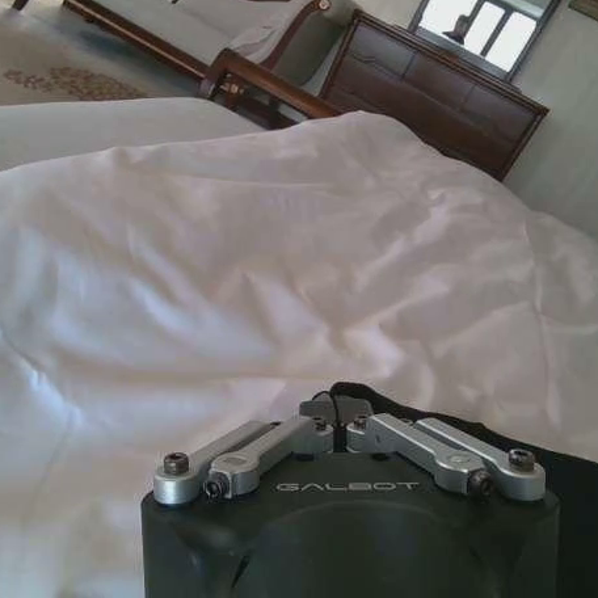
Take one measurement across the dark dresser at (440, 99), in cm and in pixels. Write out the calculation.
Physical span ≈ 111.6 cm
Edge pixels: (337, 54), (527, 138)
Apparent span = sqrt((527 - 337)^2 + (138 - 54)^2) = 208 px
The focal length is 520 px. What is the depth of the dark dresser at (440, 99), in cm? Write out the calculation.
Distance = focal length * physical span / apparent span = 520 * 111.6 / 208 = 279.0 cm
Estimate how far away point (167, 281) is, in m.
0.342
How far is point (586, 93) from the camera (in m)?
2.924
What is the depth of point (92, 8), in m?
2.859
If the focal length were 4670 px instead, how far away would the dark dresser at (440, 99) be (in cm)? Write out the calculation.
Distance = focal length * physical span / apparent span = 4670 * 111.6 / 208 = 2505.6 cm
